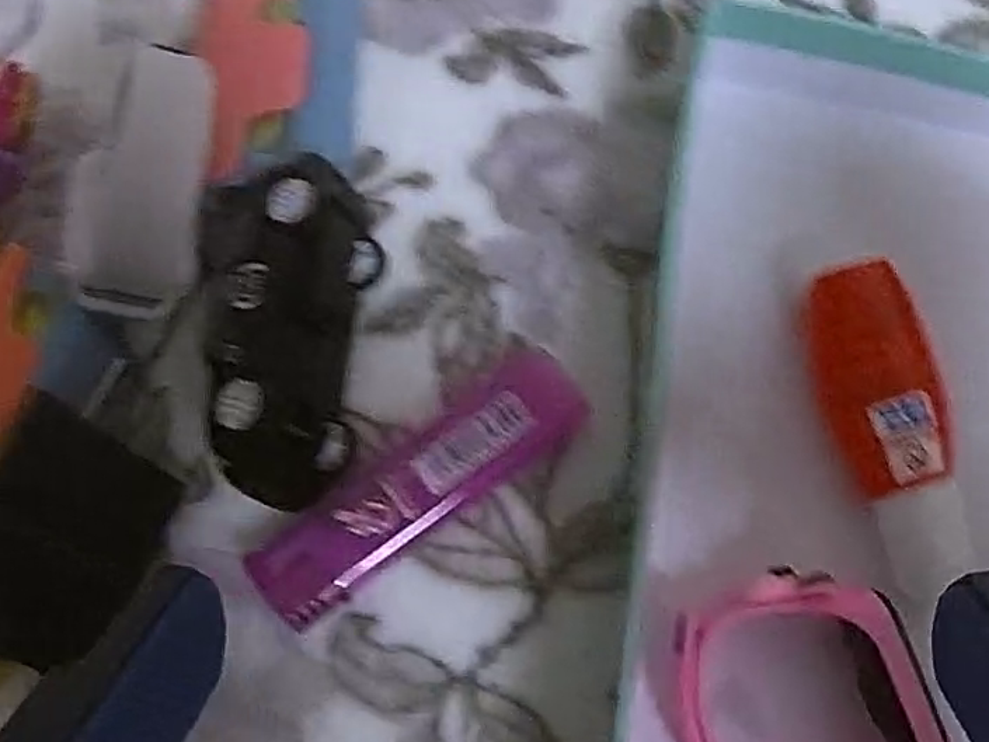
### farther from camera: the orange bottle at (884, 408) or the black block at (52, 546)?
The orange bottle

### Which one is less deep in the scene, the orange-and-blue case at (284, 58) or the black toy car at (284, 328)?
The black toy car

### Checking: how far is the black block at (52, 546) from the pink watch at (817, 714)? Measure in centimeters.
16.1cm

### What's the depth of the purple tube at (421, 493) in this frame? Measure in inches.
6.7in

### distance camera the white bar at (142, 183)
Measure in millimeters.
154mm

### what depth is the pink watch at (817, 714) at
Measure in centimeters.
16.8cm

